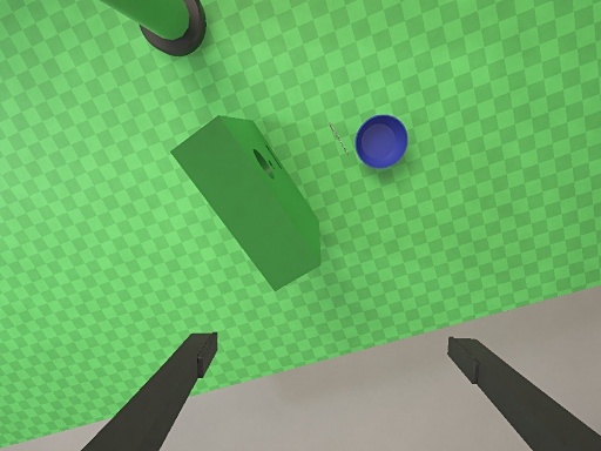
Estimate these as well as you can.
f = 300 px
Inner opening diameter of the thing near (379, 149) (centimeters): 7.2
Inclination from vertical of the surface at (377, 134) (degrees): 90
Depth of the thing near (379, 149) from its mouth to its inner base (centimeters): 2.3
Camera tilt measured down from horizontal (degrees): 72
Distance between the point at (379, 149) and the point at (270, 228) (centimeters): 23.9
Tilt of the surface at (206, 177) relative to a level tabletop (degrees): 0
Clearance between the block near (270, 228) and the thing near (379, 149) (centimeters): 10.5
